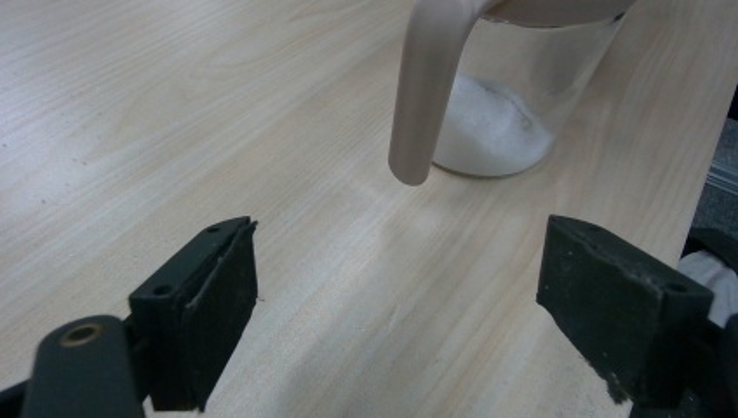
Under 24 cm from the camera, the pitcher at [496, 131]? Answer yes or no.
yes
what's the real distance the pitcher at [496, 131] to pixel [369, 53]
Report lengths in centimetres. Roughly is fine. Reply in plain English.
It comes to 12 cm.
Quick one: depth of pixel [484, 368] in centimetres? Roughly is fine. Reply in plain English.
The depth is 13 cm.
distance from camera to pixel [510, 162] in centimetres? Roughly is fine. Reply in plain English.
Pixel [510, 162] sits about 18 cm away.
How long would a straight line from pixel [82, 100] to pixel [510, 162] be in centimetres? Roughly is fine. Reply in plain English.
Roughly 24 cm.
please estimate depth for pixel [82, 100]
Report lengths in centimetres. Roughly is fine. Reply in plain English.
About 21 cm from the camera.
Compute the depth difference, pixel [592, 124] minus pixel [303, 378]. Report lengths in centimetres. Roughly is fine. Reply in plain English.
Pixel [592, 124] sits 8 cm further back.
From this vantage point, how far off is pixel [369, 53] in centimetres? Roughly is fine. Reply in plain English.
Looks like 25 cm.
